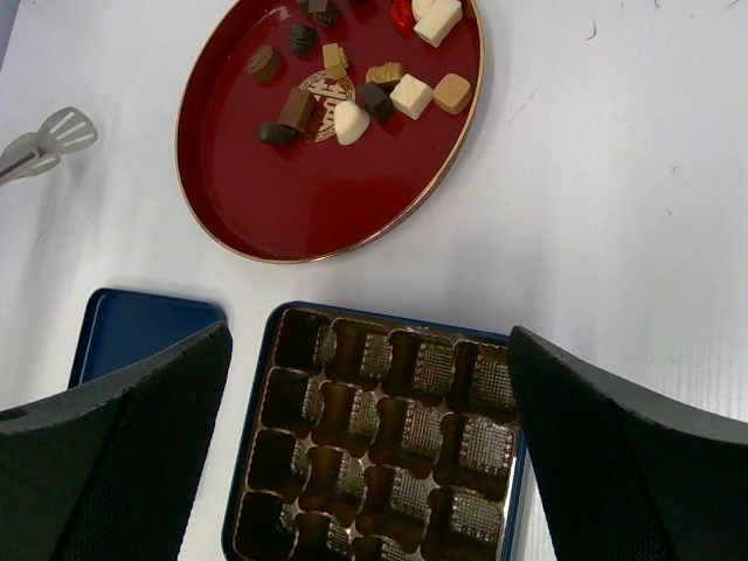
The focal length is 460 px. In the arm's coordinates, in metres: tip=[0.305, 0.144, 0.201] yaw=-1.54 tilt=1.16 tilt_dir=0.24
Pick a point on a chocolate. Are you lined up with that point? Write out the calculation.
Chocolate: pixel (302, 35)
Where the gripper would land, going straight down: (482, 366)
Offset right in the image ~ -0.146 m
Offset up in the image ~ 0.298 m
Image right, in the arm's axes = (cos(yaw), sin(yaw)) = (cos(-1.54), sin(-1.54)) = (0.031, -1.000)
Image up, in the arm's axes = (-sin(yaw), cos(yaw)) = (1.000, 0.031)
Move = offset right * image right + offset up * image up = -0.146 * (0.031, -1.000) + 0.298 * (1.000, 0.031) = (0.293, 0.155) m
New position = tip + move = (0.305, 0.144) + (0.293, 0.155) = (0.598, 0.299) m
Length of the move = sqrt(0.293**2 + 0.155**2) = 0.331 m
Lined up (within 0.02 m)? 0.331 >= 0.02, so no
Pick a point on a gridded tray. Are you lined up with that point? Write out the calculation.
Gridded tray: pixel (380, 443)
Where the gripper would land, going straight down: (482, 366)
Offset right in the image ~ -0.064 m
Offset up in the image ~ -0.050 m
Image right, in the arm's axes = (cos(yaw), sin(yaw)) = (cos(-1.54), sin(-1.54)) = (0.031, -1.000)
Image up, in the arm's axes = (-sin(yaw), cos(yaw)) = (1.000, 0.031)
Move = offset right * image right + offset up * image up = -0.064 * (0.031, -1.000) + (-0.050) * (1.000, 0.031) = (-0.052, 0.062) m
New position = tip + move = (0.305, 0.144) + (-0.052, 0.062) = (0.253, 0.206) m
Length of the move = sqrt((-0.052)**2 + 0.062**2) = 0.081 m
Lined up (within 0.02 m)? 0.081 >= 0.02, so no
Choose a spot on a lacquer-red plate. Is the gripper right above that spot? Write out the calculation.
Lacquer-red plate: pixel (312, 199)
Where the gripper would land, going straight down: (482, 366)
Offset right in the image ~ -0.140 m
Offset up in the image ~ 0.143 m
Image right, in the arm's axes = (cos(yaw), sin(yaw)) = (cos(-1.54), sin(-1.54)) = (0.031, -1.000)
Image up, in the arm's axes = (-sin(yaw), cos(yaw)) = (1.000, 0.031)
Move = offset right * image right + offset up * image up = -0.140 * (0.031, -1.000) + 0.143 * (1.000, 0.031) = (0.139, 0.144) m
New position = tip + move = (0.305, 0.144) + (0.139, 0.144) = (0.444, 0.288) m
Length of the move = sqrt(0.139**2 + 0.144**2) = 0.200 m
Lined up (within 0.02 m)? 0.200 >= 0.02, so no
